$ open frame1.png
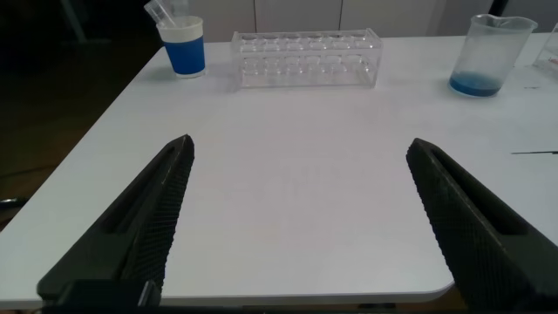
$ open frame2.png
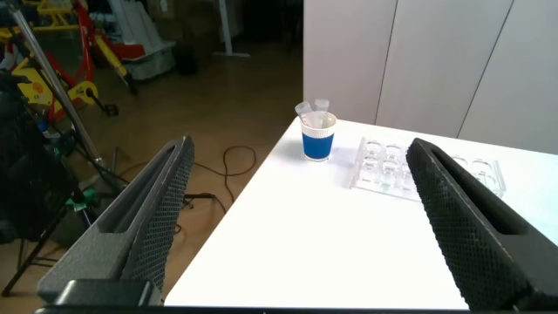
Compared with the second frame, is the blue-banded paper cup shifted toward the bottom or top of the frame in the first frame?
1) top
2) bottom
1

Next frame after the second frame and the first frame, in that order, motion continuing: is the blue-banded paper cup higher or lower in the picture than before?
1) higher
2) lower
1

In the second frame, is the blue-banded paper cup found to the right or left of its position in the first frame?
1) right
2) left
1

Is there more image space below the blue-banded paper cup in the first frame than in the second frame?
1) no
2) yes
2

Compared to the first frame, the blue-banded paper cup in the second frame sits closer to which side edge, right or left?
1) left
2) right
2

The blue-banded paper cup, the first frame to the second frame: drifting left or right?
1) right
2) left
1

